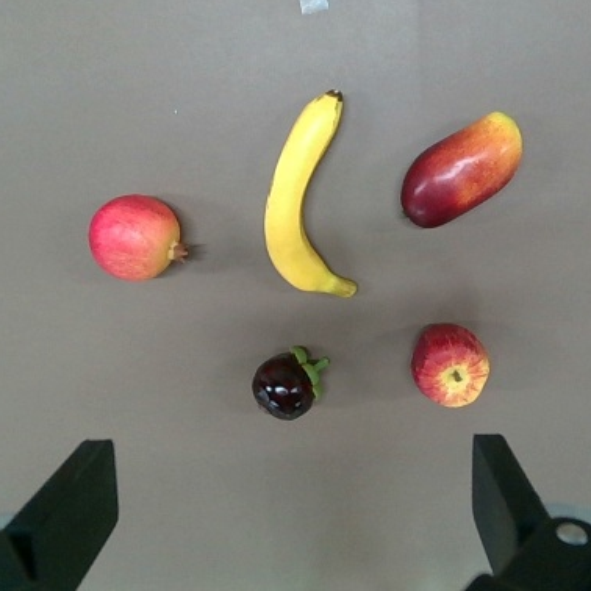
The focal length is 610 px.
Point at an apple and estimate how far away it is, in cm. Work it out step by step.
Location: (451, 368)
Endpoints: (415, 347), (485, 382)
Apparent size = √((485 - 415)² + (382 - 347)²) = 78 px
Actual size ≈ 6.8 cm
Distance = focal length · actual size / apparent size = 610 · 6.8 / 78 = 53.2 cm
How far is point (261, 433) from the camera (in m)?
0.621
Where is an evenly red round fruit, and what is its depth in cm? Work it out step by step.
Location: (135, 243)
Endpoints: (94, 257), (176, 216)
Apparent size = √((176 - 94)² + (257 - 216)²) = 92 px
Actual size ≈ 7.8 cm
Distance = focal length · actual size / apparent size = 610 · 7.8 / 92 = 51.7 cm
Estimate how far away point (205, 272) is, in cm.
58.8
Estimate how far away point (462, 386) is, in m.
0.532
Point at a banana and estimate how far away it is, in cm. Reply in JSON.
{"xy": [294, 258], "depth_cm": 54.6}
